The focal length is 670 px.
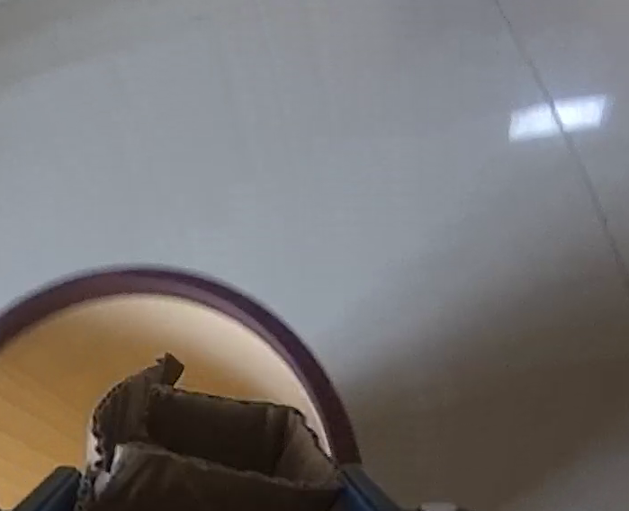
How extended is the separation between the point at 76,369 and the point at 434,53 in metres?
0.53

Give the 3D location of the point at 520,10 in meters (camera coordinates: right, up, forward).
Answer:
(0.253, 0.294, 0.743)

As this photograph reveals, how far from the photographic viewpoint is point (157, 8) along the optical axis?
847mm

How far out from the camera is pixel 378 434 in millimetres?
528

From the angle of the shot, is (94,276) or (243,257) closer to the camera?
(94,276)

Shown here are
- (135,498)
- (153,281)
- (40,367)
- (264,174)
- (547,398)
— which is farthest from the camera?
(264,174)

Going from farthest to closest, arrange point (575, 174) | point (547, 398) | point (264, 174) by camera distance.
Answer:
point (264, 174)
point (575, 174)
point (547, 398)

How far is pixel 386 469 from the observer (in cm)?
51.3

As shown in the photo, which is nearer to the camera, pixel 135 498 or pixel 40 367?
pixel 135 498

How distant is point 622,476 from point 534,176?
0.952ft

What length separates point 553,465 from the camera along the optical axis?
49.3 centimetres

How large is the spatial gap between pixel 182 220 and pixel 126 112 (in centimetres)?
18.5

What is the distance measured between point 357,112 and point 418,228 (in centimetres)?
15.6

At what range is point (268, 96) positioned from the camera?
0.73 meters

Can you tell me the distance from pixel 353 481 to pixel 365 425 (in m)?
0.43

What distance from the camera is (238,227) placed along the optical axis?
64.8 cm

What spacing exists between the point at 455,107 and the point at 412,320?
0.24 meters

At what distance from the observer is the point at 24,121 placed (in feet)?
2.57

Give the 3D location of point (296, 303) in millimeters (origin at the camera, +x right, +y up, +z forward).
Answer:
(-16, -43, 598)

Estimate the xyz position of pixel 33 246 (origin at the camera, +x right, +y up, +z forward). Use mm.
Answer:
(-301, 14, 681)

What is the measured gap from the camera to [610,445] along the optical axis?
19.36 inches

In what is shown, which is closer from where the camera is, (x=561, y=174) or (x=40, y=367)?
(x=40, y=367)

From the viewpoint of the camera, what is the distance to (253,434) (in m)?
0.15
